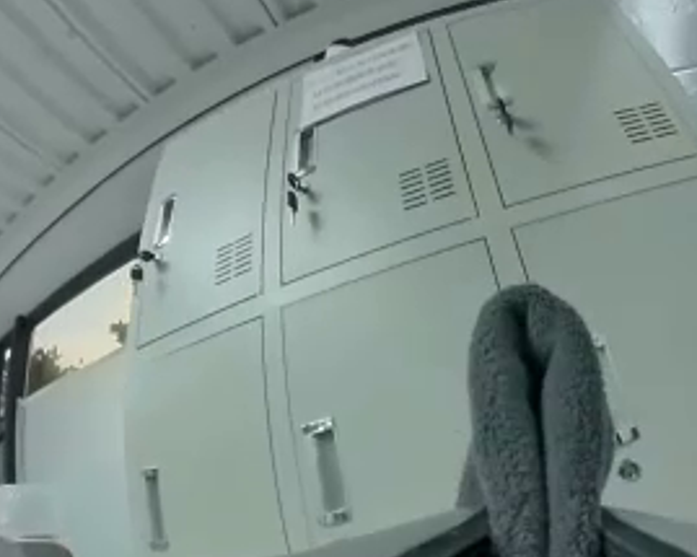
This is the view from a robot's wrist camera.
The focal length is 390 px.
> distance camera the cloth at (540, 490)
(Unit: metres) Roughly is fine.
0.08 metres
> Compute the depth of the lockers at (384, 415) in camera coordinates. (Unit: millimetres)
396 millimetres
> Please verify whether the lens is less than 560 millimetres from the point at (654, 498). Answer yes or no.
Yes
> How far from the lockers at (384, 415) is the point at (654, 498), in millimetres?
275 millimetres
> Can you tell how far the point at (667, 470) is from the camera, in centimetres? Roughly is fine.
23 centimetres
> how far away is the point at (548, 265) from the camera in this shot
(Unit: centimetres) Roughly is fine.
37 centimetres
